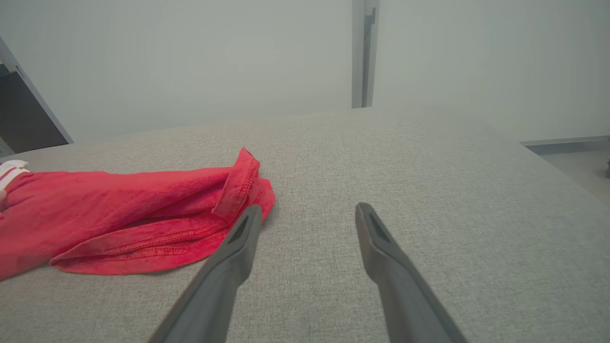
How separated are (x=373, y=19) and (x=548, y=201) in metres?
0.593

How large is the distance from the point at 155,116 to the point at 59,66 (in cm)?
28.1

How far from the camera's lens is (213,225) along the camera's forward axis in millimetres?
200

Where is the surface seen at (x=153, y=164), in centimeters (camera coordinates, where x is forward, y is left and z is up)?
(31.3, 20.3, 3.7)

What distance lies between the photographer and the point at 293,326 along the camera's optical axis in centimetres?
15.0

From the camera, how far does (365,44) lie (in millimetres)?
629

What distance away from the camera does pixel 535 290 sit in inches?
6.07

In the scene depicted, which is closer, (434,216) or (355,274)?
(355,274)

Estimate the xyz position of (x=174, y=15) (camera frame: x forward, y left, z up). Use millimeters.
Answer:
(576, 328, 444)

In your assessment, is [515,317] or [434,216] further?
[434,216]

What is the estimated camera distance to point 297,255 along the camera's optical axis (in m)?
0.186

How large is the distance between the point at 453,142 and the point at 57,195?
0.431 meters

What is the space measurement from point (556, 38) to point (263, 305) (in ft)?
3.335

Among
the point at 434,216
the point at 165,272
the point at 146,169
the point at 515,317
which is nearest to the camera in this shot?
the point at 515,317

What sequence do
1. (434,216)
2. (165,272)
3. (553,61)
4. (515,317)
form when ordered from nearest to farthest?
(515,317), (165,272), (434,216), (553,61)

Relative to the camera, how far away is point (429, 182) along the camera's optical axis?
24.2 cm

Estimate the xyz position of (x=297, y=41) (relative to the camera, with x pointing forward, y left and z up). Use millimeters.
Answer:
(621, 19, 399)

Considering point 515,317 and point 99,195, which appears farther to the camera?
point 99,195

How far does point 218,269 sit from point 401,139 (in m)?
0.303

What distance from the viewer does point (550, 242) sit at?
0.592ft

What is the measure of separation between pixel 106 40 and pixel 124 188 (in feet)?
2.270

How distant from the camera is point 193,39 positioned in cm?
61.0

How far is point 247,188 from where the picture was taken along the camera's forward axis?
0.181 m
